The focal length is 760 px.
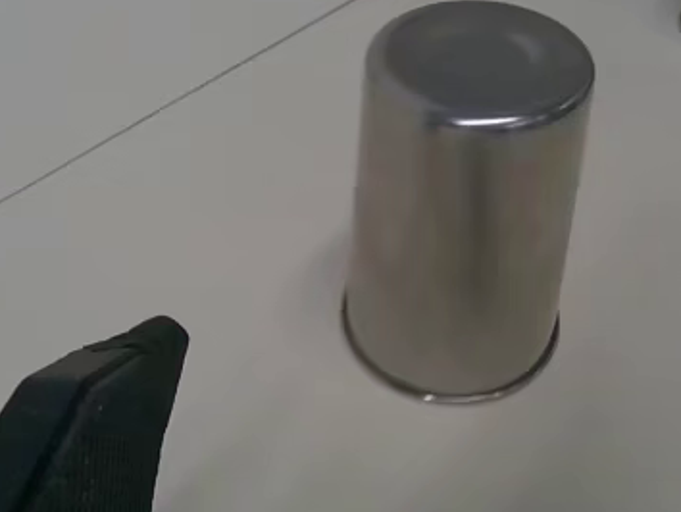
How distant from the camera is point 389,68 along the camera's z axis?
151 millimetres

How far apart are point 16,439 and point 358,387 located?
12.5 centimetres

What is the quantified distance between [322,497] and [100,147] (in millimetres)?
143

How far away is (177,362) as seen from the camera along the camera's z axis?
0.101m

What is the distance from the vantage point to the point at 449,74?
149 mm

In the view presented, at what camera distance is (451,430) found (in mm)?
178

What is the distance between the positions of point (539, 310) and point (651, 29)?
0.178 m

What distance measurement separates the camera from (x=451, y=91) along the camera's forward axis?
0.478 feet

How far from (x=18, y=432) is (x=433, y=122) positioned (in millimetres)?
96

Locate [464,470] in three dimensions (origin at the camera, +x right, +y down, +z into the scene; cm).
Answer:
(2.8, 4.9, 17.0)

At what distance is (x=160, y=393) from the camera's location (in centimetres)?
9.3

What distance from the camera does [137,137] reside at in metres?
0.255

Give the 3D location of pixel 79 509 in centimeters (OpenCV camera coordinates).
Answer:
(-2.4, 2.3, 7.0)

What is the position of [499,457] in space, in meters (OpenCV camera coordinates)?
(0.036, 0.046, 0.171)

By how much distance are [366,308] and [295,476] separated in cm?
4.4

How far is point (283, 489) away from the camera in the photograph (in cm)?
16.7

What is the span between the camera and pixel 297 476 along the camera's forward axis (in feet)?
0.558

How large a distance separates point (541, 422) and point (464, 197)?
6.1cm
